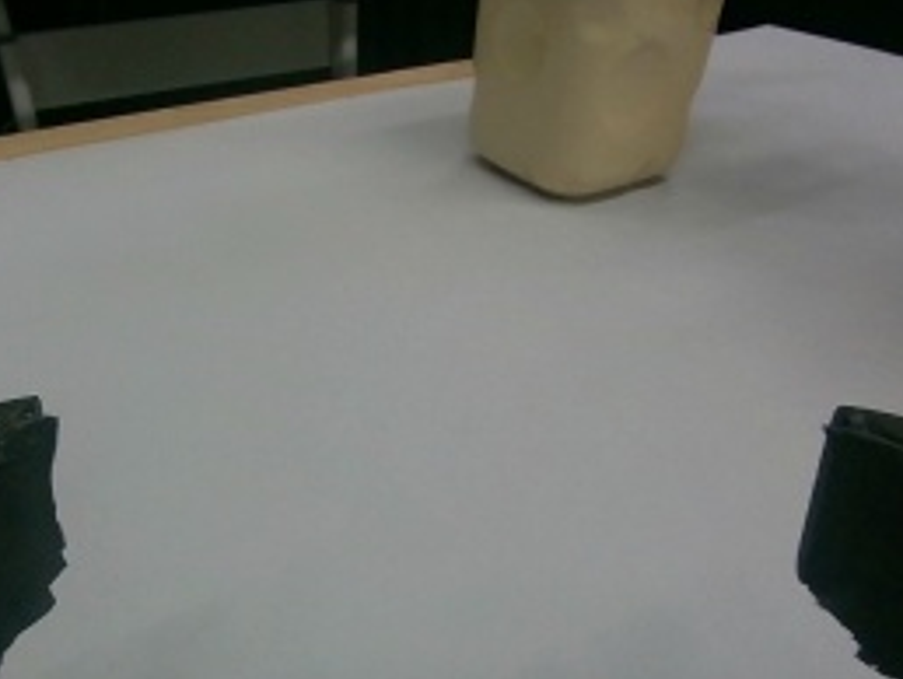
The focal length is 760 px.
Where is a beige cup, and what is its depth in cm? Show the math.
Location: (586, 78)
Opposite edges: (474, 91), (698, 91)
Size in pixels = 698 − 474 = 224 px
Real size ≈ 9.9 cm
Distance from the camera = focal length × real size ÷ size in pixels = 760 × 9.9 ÷ 224 = 33.6 cm
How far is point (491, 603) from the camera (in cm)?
17.6
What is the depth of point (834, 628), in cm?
17.2
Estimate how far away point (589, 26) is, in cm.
29.7
